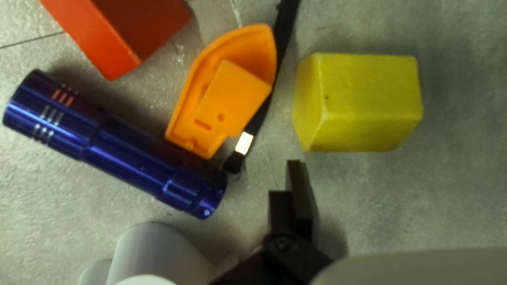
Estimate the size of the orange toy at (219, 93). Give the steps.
Physical size ≈ 6.1 cm
Opposite edges: (181, 146), (269, 26)
Apparent size = √((269 - 181)² + (146 - 26)²) = 149 px
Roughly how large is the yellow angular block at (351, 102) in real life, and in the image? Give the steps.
Physical size ≈ 5.0 cm
Opposite edges: (293, 102), (421, 102)
Apparent size = 421 - 293 = 128 px
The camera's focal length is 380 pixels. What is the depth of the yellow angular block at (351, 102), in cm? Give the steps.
Distance from the camera = focal length × physical size / apparent size = 380 × 5.0 / 128 = 14.8 cm
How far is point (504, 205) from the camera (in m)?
0.220
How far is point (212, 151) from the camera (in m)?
0.167
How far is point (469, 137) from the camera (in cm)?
19.8
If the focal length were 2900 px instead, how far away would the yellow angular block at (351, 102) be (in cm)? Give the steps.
Distance from the camera = focal length × physical size / apparent size = 2900 × 5.0 / 128 = 113.3 cm
